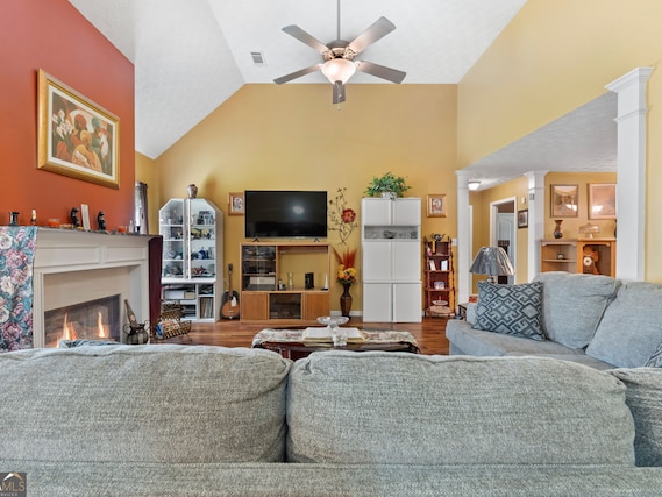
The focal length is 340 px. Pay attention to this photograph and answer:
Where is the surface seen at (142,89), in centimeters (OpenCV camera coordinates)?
(-210, -178, 374)

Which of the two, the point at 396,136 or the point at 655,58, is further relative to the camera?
the point at 396,136

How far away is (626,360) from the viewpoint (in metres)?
1.83

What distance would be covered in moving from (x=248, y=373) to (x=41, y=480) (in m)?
0.37

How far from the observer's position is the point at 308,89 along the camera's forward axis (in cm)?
510

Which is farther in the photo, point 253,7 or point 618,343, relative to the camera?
point 253,7

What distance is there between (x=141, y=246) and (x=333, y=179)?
2853 mm

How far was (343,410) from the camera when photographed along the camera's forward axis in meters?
0.65

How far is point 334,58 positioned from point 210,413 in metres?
3.05

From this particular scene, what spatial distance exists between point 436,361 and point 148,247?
3.44 meters

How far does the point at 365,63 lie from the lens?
3.05 metres

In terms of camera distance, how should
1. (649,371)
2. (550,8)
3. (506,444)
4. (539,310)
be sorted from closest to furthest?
(506,444) → (649,371) → (539,310) → (550,8)

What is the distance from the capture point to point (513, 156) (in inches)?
161

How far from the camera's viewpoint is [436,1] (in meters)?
3.41

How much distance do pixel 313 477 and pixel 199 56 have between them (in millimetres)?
4366

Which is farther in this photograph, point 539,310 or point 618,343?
point 539,310

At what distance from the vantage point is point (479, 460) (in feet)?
2.05

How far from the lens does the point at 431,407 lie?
65 cm

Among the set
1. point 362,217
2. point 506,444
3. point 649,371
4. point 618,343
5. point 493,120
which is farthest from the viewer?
point 362,217

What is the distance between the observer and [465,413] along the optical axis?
643 millimetres

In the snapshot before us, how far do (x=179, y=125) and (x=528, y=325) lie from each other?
483cm

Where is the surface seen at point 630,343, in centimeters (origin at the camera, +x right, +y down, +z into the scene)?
(159, 51, 184)

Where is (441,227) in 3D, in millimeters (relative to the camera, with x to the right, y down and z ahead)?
(1685, -320, 5226)
